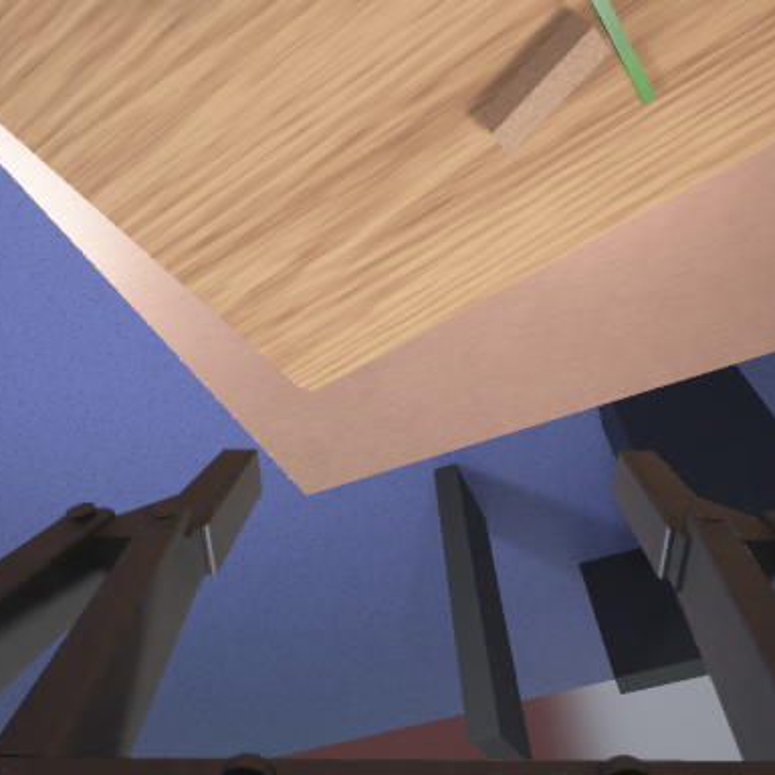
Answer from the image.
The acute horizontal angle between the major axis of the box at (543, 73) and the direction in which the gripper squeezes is 46 degrees.
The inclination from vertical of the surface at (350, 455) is 90 degrees.
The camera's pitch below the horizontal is 47 degrees.
